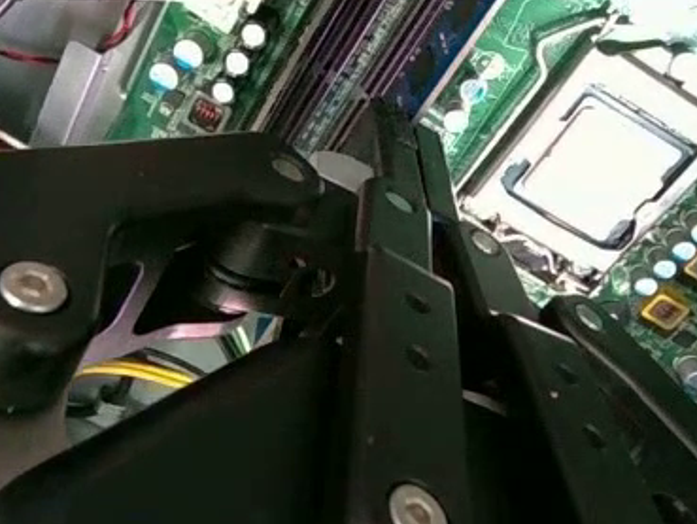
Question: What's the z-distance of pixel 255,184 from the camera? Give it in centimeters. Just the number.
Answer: 10.8

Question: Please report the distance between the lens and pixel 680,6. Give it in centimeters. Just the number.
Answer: 17.6

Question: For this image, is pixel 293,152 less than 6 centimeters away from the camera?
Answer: Nope.

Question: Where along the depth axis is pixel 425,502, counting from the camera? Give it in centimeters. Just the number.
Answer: 6.7

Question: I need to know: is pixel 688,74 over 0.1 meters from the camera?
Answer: Yep.

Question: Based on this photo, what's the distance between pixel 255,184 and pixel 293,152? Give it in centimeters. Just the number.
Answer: 1.4

